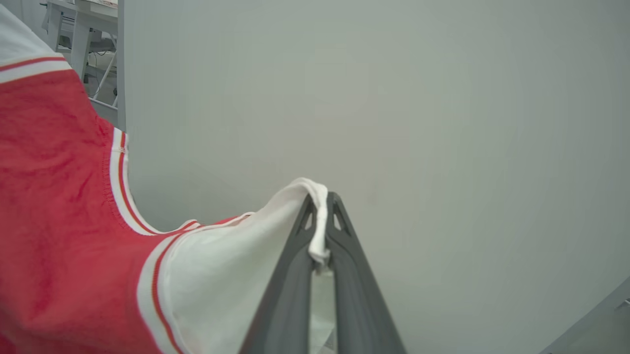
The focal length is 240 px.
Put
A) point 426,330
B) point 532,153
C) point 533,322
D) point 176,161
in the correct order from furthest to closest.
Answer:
point 176,161 > point 426,330 > point 533,322 > point 532,153

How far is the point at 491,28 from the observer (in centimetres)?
33.6

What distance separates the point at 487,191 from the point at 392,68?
26.4 cm

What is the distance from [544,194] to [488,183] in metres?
0.081

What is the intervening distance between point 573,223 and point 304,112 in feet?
1.631

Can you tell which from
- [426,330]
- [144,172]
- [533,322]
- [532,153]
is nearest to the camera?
[532,153]

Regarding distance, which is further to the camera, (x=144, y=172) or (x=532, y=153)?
(x=144, y=172)

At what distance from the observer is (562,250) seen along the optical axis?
1.274 feet

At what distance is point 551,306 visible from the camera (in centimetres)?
42.5

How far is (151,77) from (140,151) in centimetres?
24.4

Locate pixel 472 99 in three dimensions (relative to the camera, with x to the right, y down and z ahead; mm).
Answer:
(247, -119, 372)

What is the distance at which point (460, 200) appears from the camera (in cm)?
42.9

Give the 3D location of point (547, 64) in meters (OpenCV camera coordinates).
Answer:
(0.328, -0.156, 0.324)

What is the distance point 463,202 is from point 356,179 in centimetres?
19.7

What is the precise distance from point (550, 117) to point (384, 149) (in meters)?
0.246

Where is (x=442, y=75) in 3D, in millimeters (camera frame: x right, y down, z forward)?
(203, -158, 377)

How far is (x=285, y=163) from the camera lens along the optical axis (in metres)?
0.547

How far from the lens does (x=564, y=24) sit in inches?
11.91

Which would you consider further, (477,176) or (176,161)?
(176,161)

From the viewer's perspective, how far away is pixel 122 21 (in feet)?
1.957

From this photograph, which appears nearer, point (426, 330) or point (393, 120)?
point (393, 120)

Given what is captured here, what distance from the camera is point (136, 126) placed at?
705 mm

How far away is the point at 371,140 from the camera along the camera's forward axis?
45.6cm
